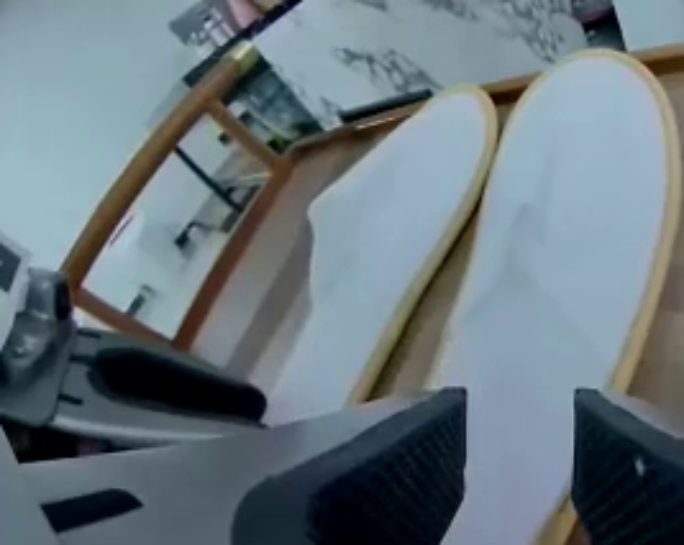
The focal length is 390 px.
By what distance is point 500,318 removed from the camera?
0.143 m

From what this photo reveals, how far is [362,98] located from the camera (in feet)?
2.237

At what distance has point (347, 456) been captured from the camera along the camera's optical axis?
7.8 centimetres

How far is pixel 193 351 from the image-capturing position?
1.320 feet

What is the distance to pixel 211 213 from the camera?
3.166m

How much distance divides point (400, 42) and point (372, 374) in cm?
49.0

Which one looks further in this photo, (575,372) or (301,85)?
(301,85)

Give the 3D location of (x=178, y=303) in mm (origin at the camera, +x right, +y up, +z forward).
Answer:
(-1092, -214, 2774)

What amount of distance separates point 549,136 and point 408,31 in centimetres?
41.0

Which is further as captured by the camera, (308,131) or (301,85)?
(308,131)

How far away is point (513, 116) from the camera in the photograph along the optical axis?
0.643ft

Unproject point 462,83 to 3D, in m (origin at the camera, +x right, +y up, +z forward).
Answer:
(0.158, 0.276, 0.505)

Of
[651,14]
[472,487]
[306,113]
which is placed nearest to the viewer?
[472,487]

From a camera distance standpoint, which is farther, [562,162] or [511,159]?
[511,159]

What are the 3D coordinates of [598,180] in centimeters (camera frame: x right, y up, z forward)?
(10.3, 3.7, 13.2)

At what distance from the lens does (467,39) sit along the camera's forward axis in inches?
18.23

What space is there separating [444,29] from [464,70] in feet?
0.223

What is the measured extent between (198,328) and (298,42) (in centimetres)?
51.7

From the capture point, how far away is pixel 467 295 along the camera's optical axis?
161 millimetres

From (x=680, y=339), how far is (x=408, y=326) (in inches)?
5.30

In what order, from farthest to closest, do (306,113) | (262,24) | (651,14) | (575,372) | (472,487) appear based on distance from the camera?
(306,113)
(262,24)
(651,14)
(472,487)
(575,372)

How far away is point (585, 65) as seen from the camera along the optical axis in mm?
163

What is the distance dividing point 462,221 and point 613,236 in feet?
0.313
